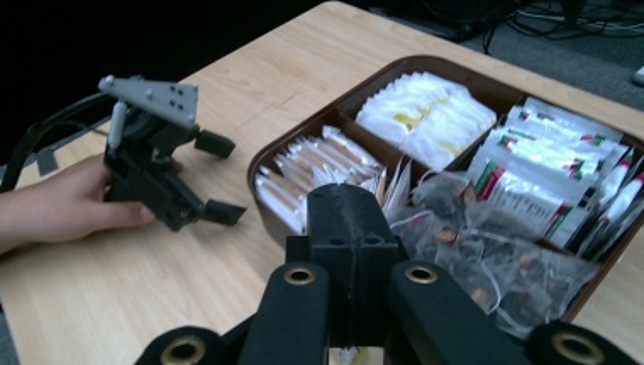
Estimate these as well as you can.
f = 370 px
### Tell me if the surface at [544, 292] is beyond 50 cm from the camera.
no

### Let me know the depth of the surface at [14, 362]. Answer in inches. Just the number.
35.7

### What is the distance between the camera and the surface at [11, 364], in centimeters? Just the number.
90.6

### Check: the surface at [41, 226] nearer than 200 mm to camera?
no

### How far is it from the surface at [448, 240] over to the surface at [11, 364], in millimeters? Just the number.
1181

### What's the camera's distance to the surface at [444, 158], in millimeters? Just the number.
346

